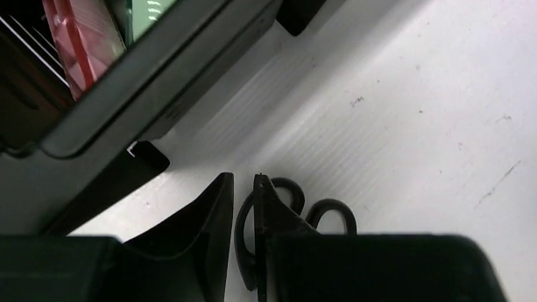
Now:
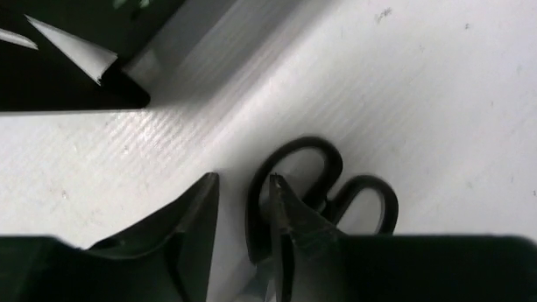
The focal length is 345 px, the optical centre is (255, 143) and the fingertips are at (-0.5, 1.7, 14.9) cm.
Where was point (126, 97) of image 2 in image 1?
[150, 163]
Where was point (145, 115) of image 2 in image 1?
[165, 176]
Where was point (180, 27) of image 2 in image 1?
[197, 107]
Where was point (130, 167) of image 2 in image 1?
[150, 217]
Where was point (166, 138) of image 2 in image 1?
[182, 194]
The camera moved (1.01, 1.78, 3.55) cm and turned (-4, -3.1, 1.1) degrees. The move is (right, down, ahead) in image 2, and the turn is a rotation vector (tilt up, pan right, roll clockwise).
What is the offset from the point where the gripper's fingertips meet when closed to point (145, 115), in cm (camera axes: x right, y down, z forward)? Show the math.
Same point in image 1: (165, 176)
Lens distortion: small
Corrected for the turn = (165, 176) rotated by (4, 3.1, -1.1) degrees = (185, 153)
Parallax in x = 185 - 145 = 40 px
Pixels from centre = 185 - 255 = -70 px
Depth = (focal length * move right - pixels from centre * move ahead) / parallax = (345 * 1.01 - (-70) * 3.55) / 40 = (348.45 - (-248.5)) / 40 = 596.95 / 40 = 14.9 cm
Right of the camera = (x - centre x) * depth / focal length = (145 - 255) * 14.9 / 345 = -4.8 cm
Down from the camera = (y - centre y) * depth / focal length = (115 - 143) * 14.9 / 345 = -1.2 cm
Offset = (right, down, depth) - fingertips = (-4.8, -1.2, 14.9) - (-0.5, 1.7, 14.9) = (-4.3, -2.9, 0.0) cm
Between the fingers? no
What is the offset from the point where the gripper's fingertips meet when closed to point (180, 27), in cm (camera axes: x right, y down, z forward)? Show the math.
Same point in image 1: (197, 107)
Lens distortion: small
Corrected for the turn = (197, 107) rotated by (4, 3.1, -1.1) degrees = (215, 84)
Parallax in y = 84 - 27 = 57 px
Pixels from centre = 84 - 143 = -59 px
Depth = (focal length * move down - pixels from centre * move ahead) / parallax = (345 * 1.78 - (-59) * 3.55) / 57 = (614.1 - (-209.45)) / 57 = 823.55 / 57 = 14.4 cm
Right of the camera = (x - centre x) * depth / focal length = (180 - 255) * 14.4 / 345 = -3.1 cm
Down from the camera = (y - centre y) * depth / focal length = (27 - 143) * 14.4 / 345 = -4.8 cm
Offset = (right, down, depth) - fingertips = (-3.1, -4.8, 14.4) - (-0.5, 1.7, 14.9) = (-2.6, -6.5, -0.5) cm
Between the fingers? no
